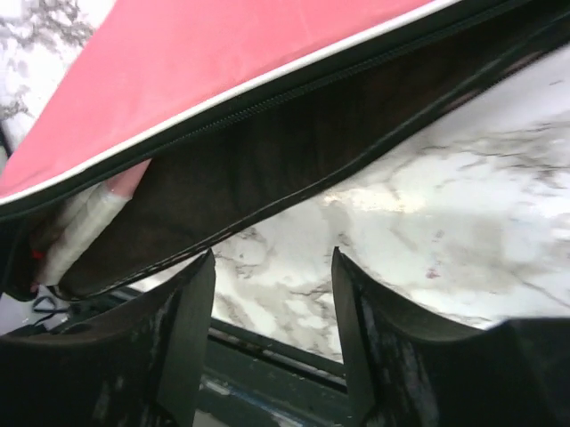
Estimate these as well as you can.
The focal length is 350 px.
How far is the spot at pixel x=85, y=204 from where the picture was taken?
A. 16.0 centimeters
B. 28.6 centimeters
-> B.
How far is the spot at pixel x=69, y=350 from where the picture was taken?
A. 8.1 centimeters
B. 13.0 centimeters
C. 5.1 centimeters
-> C.
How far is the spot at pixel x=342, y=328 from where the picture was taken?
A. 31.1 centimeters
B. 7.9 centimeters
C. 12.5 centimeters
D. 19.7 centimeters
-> C.
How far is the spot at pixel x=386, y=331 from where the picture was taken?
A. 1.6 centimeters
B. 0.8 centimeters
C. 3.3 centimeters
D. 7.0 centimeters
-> D.
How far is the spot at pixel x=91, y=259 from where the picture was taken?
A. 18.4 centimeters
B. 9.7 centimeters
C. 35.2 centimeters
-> C.
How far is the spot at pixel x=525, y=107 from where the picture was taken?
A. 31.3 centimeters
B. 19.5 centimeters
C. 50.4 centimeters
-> B.
